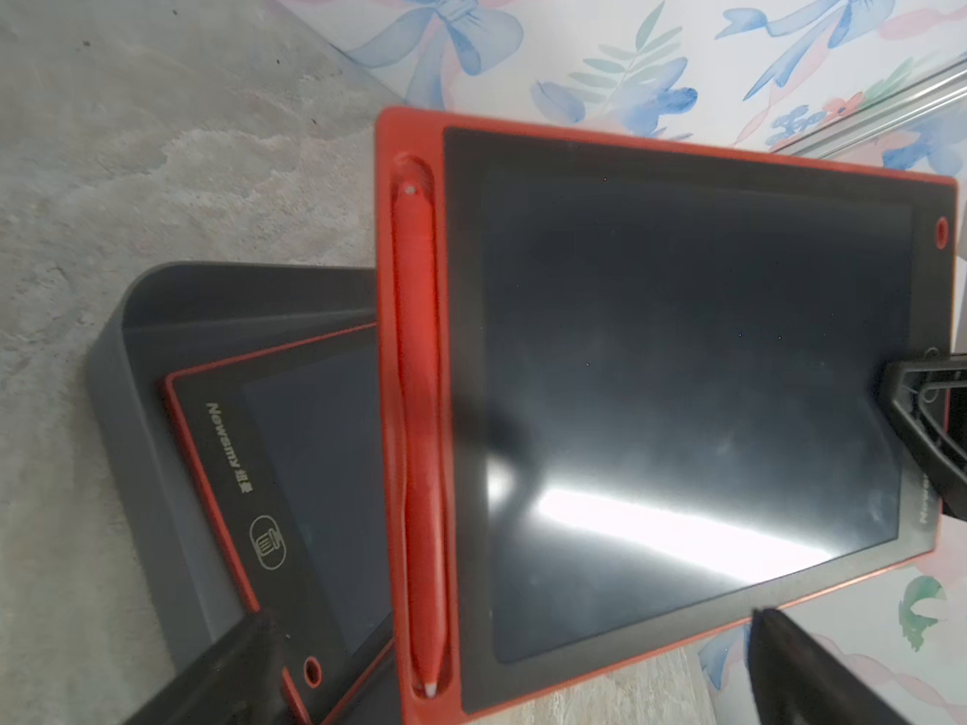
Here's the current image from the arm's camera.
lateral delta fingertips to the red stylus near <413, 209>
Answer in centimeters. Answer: Close to 2.4 cm to the left.
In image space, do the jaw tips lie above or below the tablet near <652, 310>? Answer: In the picture, the jaw tips are below the tablet near <652, 310>.
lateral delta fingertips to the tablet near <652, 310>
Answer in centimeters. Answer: Close to 3.8 cm to the right.
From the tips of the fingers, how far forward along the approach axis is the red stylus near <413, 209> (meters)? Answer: Estimated 0.052 m.
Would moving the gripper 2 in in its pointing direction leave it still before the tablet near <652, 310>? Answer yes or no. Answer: yes
